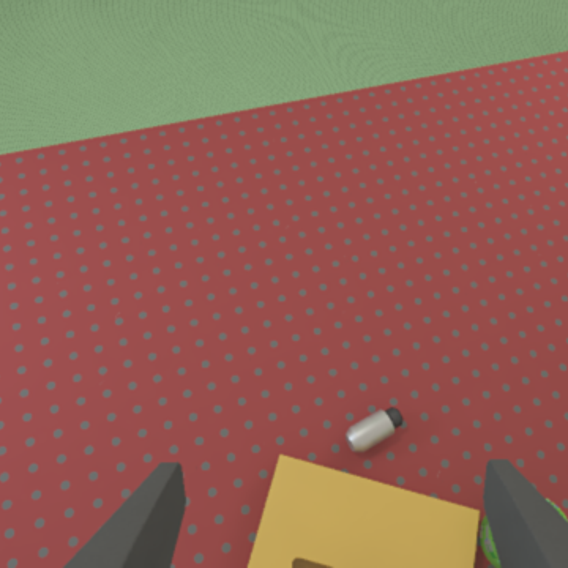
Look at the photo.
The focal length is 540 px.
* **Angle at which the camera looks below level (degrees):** 62
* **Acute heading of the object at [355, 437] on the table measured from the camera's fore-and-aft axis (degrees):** 58
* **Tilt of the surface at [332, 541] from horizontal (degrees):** 0
